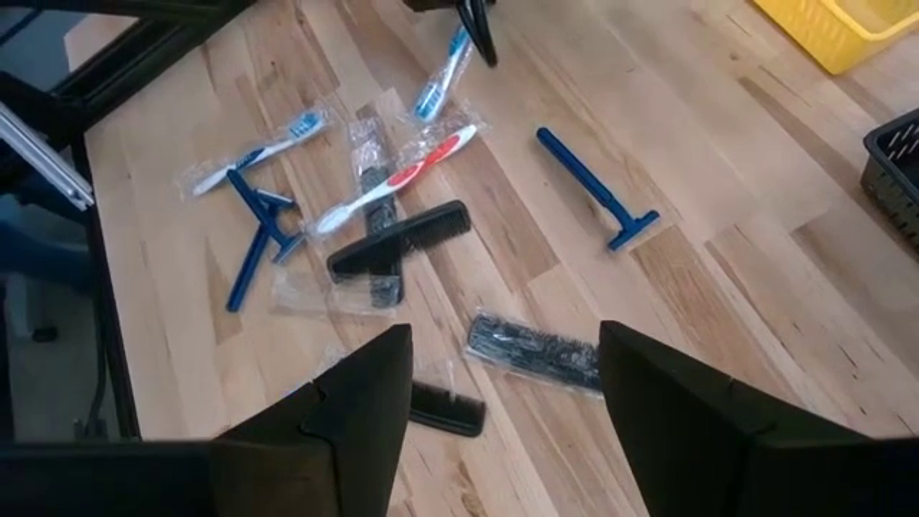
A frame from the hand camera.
<question>To hold on to the part of the black bin seen at (892, 142) with a single half-width crop, which side should I cut away, left or right?</question>
<answer>Left</answer>
<question>With pixel x increasing to the right, is the black bin seen at (892, 142)'s x-coordinate minus the image centre's x negative or positive?</question>
<answer>Positive</answer>
